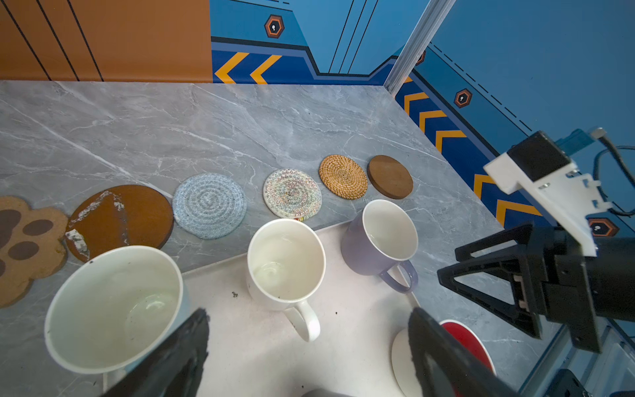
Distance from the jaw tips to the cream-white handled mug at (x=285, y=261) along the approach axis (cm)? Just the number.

17.4

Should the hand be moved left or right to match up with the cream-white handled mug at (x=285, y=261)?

left

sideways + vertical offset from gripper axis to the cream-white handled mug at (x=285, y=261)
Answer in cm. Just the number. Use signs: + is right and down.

-3.0, 12.6

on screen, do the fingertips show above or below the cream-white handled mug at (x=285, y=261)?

below

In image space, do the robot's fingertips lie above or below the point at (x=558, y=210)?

below

